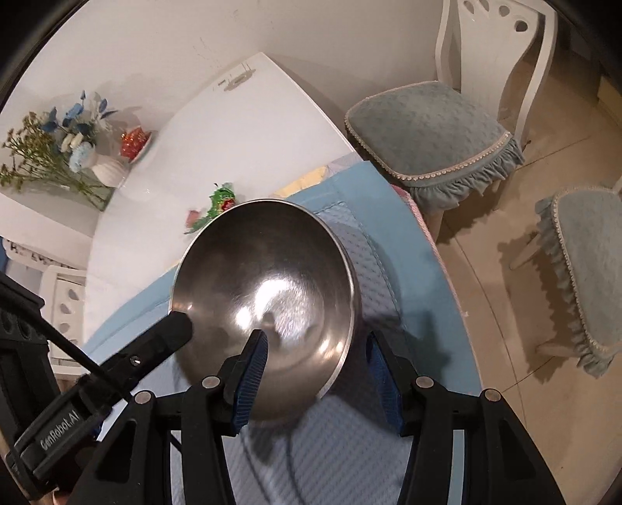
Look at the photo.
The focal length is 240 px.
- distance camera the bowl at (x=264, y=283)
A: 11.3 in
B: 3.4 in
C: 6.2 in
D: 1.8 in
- C
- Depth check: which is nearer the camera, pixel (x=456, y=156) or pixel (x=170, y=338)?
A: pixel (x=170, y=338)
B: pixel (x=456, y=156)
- A
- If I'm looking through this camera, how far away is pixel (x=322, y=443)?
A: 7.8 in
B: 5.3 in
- B
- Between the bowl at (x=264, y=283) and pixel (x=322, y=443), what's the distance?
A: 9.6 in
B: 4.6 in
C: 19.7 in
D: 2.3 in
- B
